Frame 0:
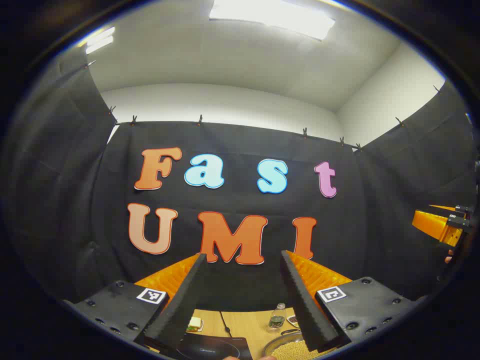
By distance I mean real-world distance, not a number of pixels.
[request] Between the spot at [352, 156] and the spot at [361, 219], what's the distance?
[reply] 21.9 in
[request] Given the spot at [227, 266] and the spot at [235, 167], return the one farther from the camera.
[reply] the spot at [235, 167]
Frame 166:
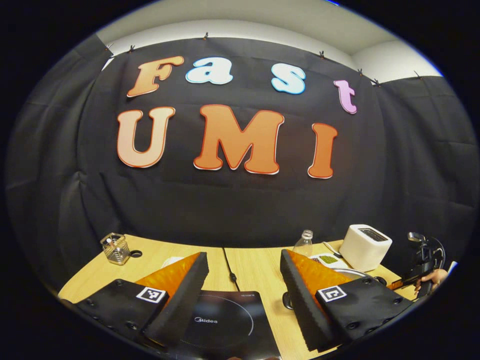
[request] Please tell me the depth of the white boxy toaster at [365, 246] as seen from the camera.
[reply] 15.8 in
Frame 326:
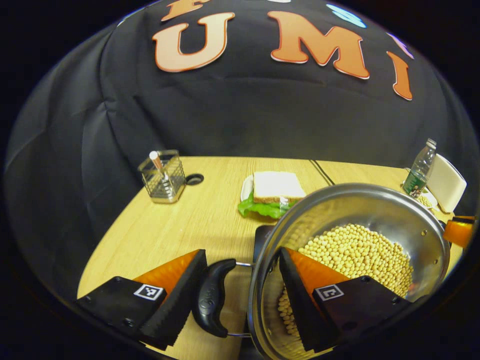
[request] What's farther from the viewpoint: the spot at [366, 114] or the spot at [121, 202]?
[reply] the spot at [121, 202]
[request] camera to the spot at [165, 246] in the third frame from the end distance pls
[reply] 25.8 in
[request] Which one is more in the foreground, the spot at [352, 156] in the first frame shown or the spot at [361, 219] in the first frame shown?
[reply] the spot at [361, 219] in the first frame shown
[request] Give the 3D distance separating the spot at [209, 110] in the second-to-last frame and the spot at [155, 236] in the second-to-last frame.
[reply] 26.5 in
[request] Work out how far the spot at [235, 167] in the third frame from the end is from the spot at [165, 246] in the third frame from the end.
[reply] 24.1 in
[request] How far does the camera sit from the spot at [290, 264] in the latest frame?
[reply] 4.3 in
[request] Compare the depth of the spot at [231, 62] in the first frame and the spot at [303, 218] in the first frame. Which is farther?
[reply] the spot at [231, 62] in the first frame
